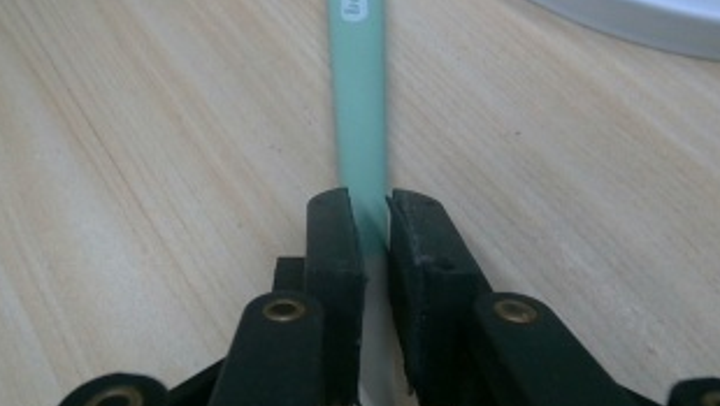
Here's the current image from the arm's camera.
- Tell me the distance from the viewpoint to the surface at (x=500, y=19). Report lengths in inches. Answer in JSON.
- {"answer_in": 5.4}
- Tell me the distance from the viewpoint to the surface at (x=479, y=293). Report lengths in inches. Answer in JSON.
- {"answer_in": 2.9}
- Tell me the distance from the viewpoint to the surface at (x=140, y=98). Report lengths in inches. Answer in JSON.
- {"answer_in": 5.2}
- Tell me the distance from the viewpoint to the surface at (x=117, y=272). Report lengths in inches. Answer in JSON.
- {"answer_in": 4.6}
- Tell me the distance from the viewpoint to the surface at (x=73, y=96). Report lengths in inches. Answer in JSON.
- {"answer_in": 5.3}
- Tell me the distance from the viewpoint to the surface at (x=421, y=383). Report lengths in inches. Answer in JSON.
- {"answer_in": 3.0}
